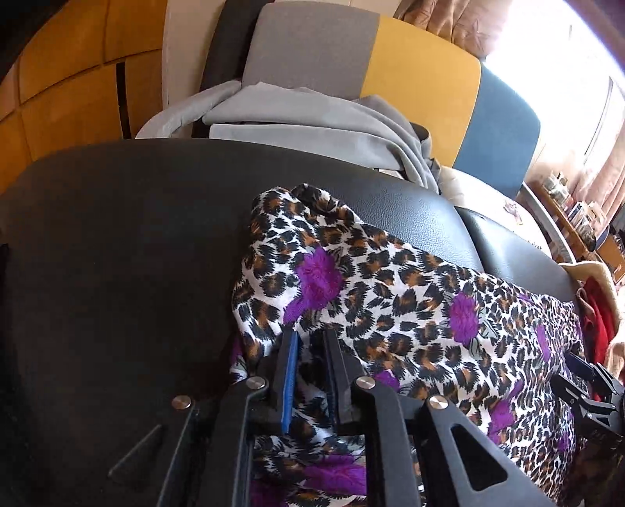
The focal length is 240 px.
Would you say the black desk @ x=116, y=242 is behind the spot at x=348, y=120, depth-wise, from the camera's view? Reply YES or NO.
NO
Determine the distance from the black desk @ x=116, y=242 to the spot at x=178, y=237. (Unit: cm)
5.5 cm
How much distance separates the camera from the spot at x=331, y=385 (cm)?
8.0 cm
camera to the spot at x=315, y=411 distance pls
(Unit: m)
0.097 m
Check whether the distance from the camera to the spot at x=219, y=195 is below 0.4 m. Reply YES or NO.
YES
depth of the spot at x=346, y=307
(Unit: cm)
12.4 cm
